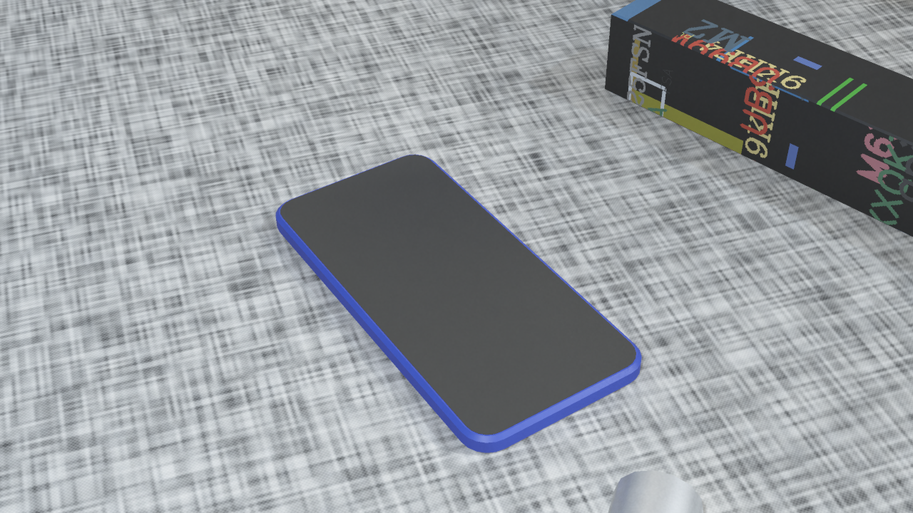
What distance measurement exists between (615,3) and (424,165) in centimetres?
17.9

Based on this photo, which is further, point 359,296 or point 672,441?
point 359,296

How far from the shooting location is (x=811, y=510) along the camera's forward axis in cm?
37.5

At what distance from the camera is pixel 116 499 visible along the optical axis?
0.380 m

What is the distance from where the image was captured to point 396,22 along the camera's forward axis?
0.607 m

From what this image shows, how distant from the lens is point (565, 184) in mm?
504

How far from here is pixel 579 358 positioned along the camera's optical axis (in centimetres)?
41.5

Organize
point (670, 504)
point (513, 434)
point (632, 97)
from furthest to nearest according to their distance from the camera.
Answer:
point (632, 97) > point (513, 434) > point (670, 504)

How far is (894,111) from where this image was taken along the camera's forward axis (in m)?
0.471

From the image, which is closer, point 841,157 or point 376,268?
point 376,268

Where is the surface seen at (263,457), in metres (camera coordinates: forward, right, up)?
(0.393, -0.063, -0.066)

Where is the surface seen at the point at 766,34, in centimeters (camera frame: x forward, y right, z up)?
(51.7, 13.3, 9.5)

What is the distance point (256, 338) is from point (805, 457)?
0.638 ft

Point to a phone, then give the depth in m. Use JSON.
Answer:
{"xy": [458, 301], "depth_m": 0.437}

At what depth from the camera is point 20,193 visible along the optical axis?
502 mm

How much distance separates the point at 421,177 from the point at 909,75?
0.801 feet

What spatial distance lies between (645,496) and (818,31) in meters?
0.333

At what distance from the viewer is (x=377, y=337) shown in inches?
16.80
